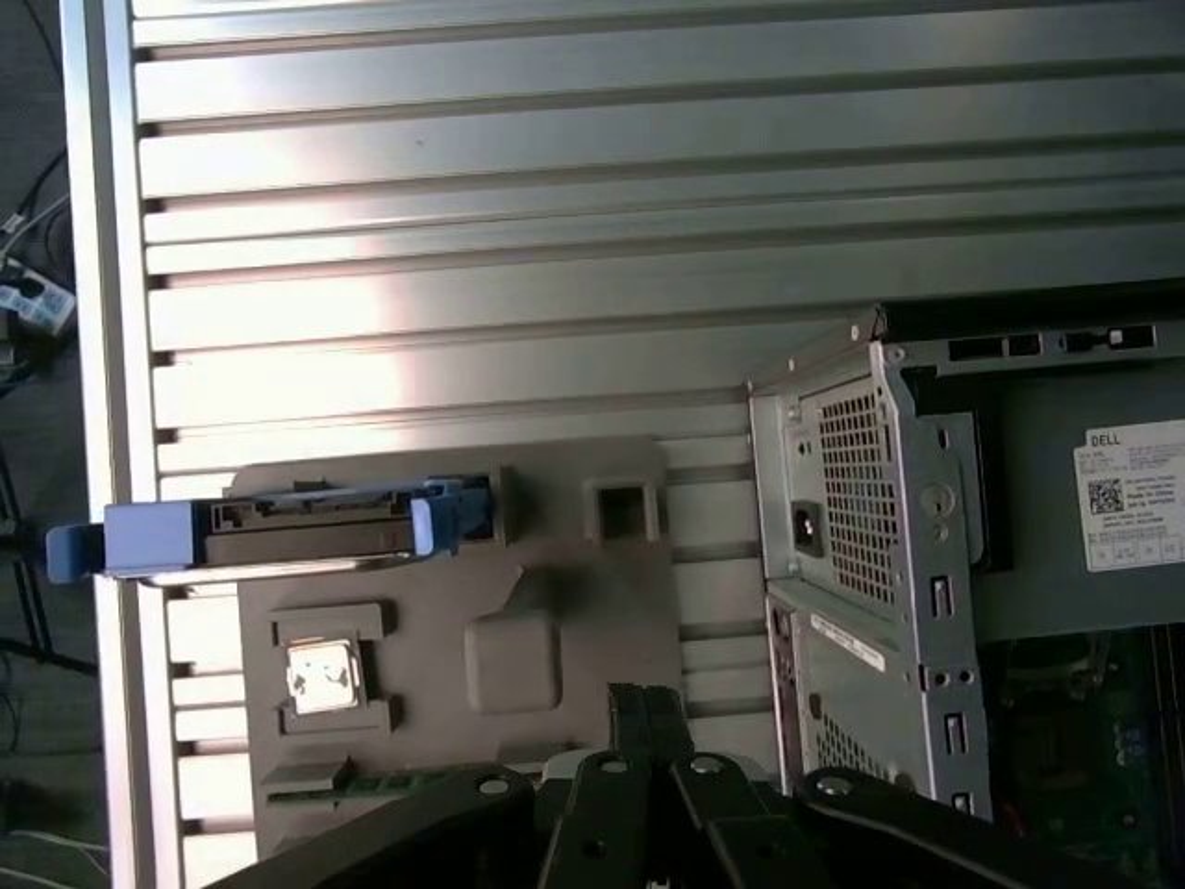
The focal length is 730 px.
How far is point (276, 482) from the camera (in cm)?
36.8
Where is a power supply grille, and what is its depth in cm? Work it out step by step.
Pixel: (854, 436)
Edges: (851, 399), (870, 598)
Apparent size = √((870 - 851)² + (598 - 399)²) = 200 px
True size ≈ 7.4 cm
Distance from the camera = focal length · true size / apparent size = 730 · 7.4 / 200 = 27.0 cm
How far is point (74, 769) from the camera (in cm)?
119.3
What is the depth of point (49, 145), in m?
1.21
